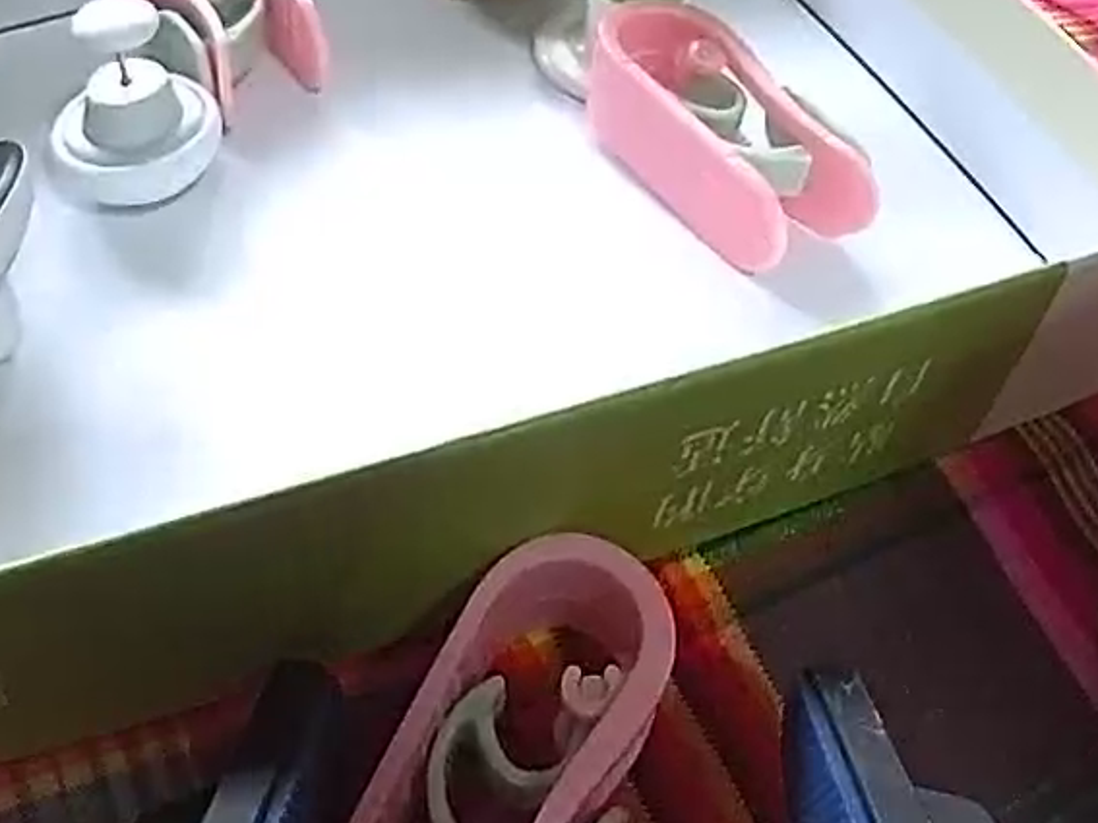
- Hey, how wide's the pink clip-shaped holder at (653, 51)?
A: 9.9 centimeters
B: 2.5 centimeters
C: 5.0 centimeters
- B
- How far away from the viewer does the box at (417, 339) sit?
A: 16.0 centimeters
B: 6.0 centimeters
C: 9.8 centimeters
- A
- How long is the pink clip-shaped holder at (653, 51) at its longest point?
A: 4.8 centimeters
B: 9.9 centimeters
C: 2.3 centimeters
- A
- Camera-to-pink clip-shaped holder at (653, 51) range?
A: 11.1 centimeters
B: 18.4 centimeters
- B
